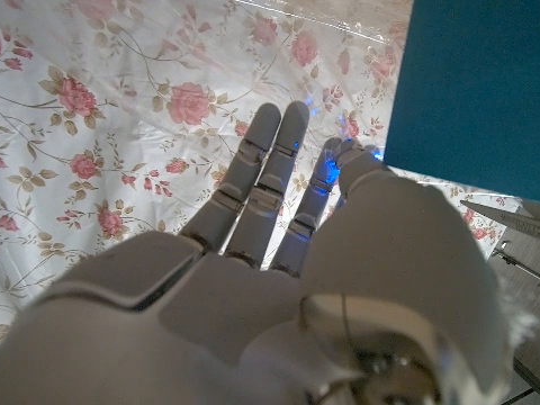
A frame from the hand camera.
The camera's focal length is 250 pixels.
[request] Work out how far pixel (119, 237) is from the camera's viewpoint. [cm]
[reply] Estimated at 66 cm.
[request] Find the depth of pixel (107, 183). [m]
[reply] Roughly 0.61 m from the viewpoint.
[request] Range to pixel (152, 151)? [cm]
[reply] Depth: 59 cm.
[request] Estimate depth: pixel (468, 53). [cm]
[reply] Approximately 7 cm.
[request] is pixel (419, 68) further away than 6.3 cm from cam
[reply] Yes.
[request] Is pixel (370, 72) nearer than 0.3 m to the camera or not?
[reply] No.
